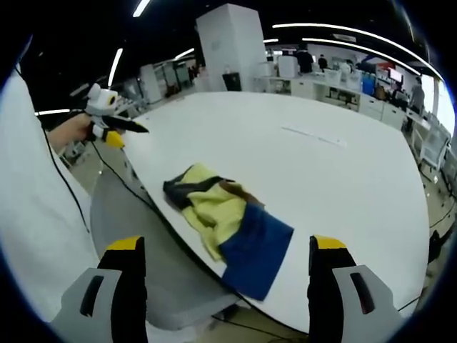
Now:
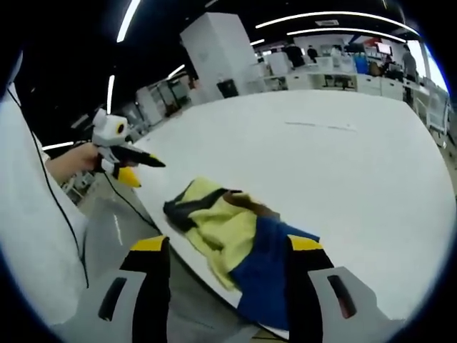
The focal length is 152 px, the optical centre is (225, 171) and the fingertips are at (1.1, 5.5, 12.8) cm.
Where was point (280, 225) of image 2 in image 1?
[264, 213]
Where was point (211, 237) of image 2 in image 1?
[205, 216]
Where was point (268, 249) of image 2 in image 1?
[251, 231]
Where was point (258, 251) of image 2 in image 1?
[244, 231]
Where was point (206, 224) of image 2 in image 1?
[201, 204]
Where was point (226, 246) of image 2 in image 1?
[218, 224]
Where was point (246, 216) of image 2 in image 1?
[237, 202]
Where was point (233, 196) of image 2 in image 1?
[228, 184]
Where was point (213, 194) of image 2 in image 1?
[210, 180]
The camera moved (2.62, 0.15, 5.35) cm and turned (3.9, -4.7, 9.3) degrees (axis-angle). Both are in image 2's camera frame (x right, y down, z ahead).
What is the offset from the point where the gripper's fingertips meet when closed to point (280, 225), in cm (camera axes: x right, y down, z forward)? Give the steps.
In image 1: (264, 213)
Lens distortion: small
Without the rotation = (264, 213) rotated by (-3.9, 4.7, -9.3) degrees = (286, 217)
Parallax in y = 217 - 225 = -8 px, too small to triangulate
Depth ≈ 20.9 cm
Right of the camera ≈ 8.2 cm
Down from the camera ≈ 8.1 cm
Offset = (right, down, depth) - fingertips = (8.2, 8.1, 20.9) - (1.1, 5.5, 12.8) = (7.1, 2.6, 8.1) cm
Between the fingers? no
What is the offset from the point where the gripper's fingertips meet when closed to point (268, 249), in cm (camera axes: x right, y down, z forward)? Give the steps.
In image 1: (251, 231)
Lens distortion: too large to triangulate
Depth ≈ 19.4 cm
Right of the camera ≈ 6.1 cm
Down from the camera ≈ 11.2 cm
Offset = (right, down, depth) - fingertips = (6.1, 11.2, 19.4) - (1.1, 5.5, 12.8) = (5.0, 5.7, 6.6) cm
Between the fingers? no
